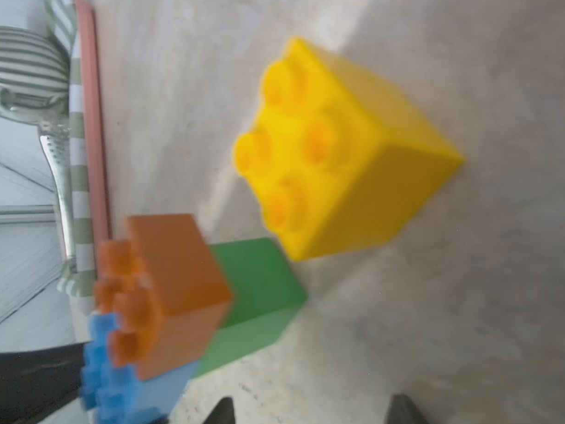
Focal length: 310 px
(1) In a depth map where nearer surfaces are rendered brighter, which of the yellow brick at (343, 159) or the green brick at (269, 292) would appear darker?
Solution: the green brick
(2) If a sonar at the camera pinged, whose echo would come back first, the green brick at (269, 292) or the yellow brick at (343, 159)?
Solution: the yellow brick
